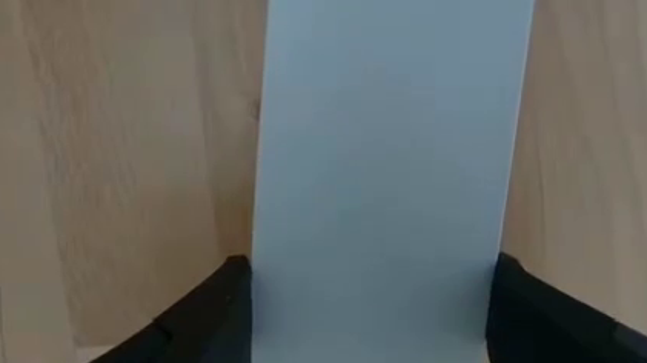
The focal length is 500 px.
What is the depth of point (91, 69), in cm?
13.4
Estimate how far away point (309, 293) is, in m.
0.101
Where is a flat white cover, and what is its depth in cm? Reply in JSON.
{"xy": [397, 114], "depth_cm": 9.7}
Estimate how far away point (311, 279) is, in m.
0.100
